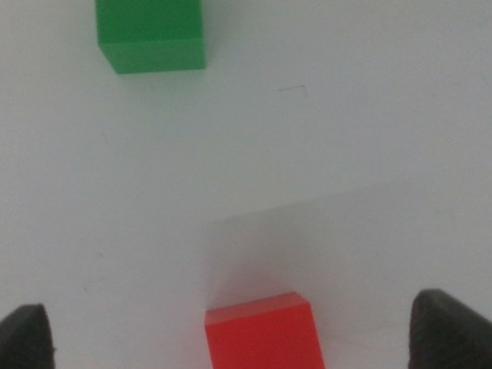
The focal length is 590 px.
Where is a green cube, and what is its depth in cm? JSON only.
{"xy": [145, 13], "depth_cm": 25.3}
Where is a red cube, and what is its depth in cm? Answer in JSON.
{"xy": [268, 356], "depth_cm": 24.4}
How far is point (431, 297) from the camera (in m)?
0.11
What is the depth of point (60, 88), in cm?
31.5
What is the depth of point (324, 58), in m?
0.32
